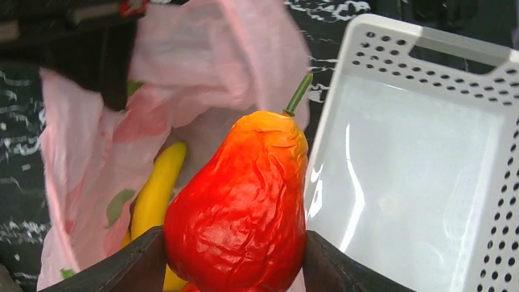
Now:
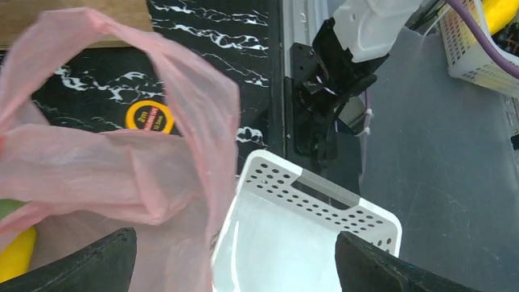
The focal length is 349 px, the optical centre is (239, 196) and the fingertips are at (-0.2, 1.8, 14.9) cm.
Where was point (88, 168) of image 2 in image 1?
[169, 42]
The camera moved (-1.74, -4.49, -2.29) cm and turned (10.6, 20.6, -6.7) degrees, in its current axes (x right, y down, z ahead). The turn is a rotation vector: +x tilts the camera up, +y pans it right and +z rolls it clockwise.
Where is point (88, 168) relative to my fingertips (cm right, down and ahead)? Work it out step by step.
In image 1: (169, 42)
Lens distortion: small
Corrected for the turn = (169, 42) rotated by (-10.6, -20.6, 6.7) degrees = (49, 84)
Disparity in y = 84 - 168 = -84 px
Pixels from centre = 84 - 196 = -112 px
Depth = (focal length × move down - pixels from centre × move ahead) / disparity = (349 × (-4.49) - (-112) × (-2.29)) / (-84) = (-1567.01 - 256.48) / (-84) = -1823.49 / (-84) = 21.7 cm
Right of the camera = (x - centre x) × depth / focal length = (88 - 239) × 21.7 / 349 = -9.4 cm
Down from the camera = (y - centre y) × depth / focal length = (168 - 196) × 21.7 / 349 = -1.7 cm
From the fingertips = (right, down, depth) - fingertips = (-9.4, -1.7, 21.7) - (-0.2, 1.8, 14.9) = (-9.2, -3.5, 6.8) cm
Between the fingers? no
